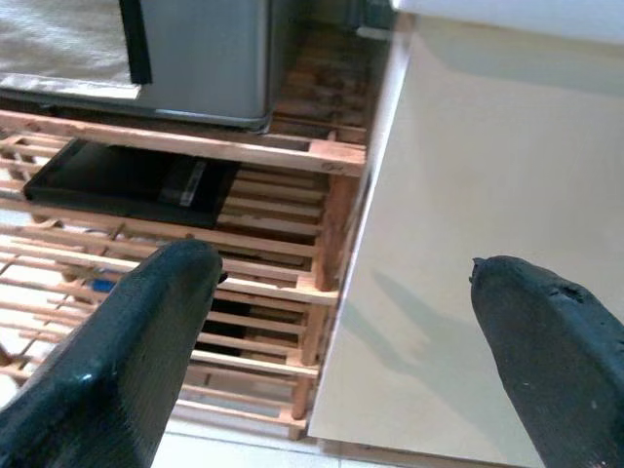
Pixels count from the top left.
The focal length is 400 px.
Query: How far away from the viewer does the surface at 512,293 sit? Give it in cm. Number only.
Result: 8.4
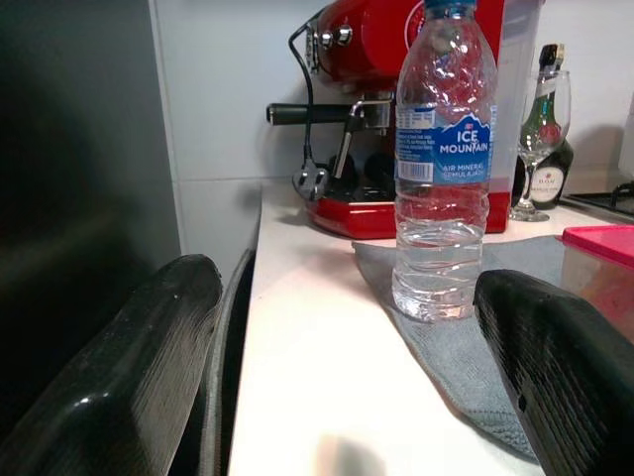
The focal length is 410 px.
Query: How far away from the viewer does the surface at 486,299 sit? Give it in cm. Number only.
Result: 9.4
